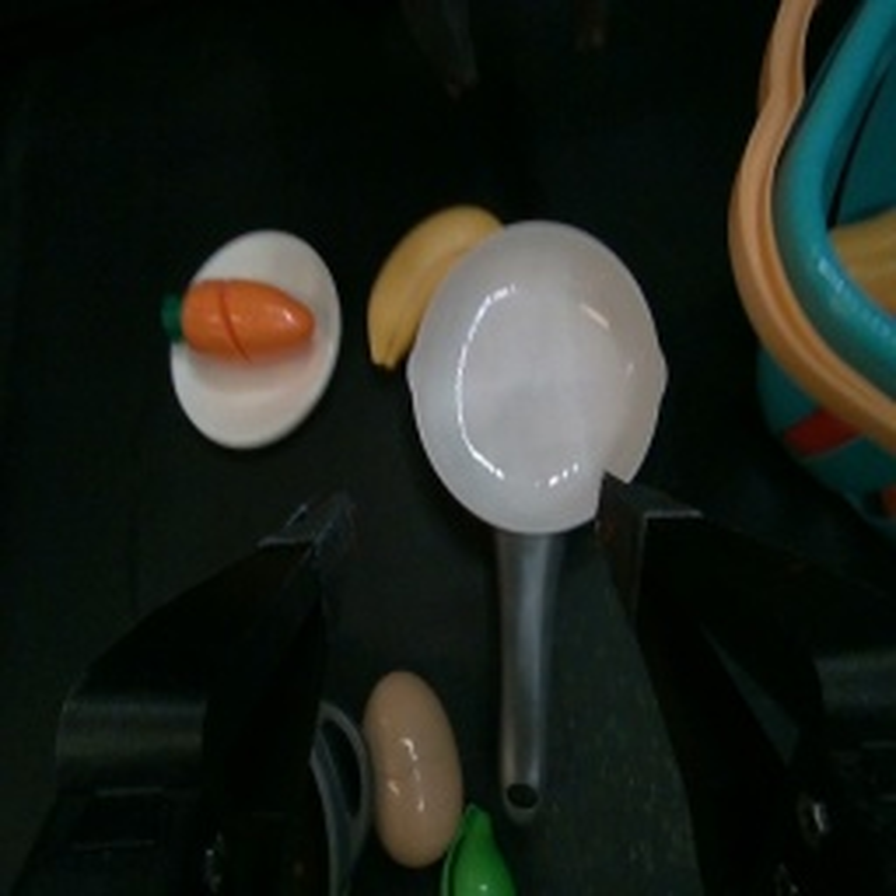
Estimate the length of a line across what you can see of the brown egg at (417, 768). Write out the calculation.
True span ≈ 3.3 cm
Opposite edges: (377, 773), (456, 764)
Span in pixels = √((456 − 377)² + (773 − 764)²) = 80 px
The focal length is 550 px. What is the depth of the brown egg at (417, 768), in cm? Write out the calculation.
Depth = focal length × true span / span in pixels = 550 × 3.3 / 80 = 22.7 cm
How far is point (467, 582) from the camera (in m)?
0.266
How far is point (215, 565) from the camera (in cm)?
28.8
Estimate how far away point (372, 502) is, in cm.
28.5
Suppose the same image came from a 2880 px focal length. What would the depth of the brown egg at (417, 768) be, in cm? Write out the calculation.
Depth = focal length × true span / span in pixels = 2880 × 3.3 / 80 = 118.8 cm
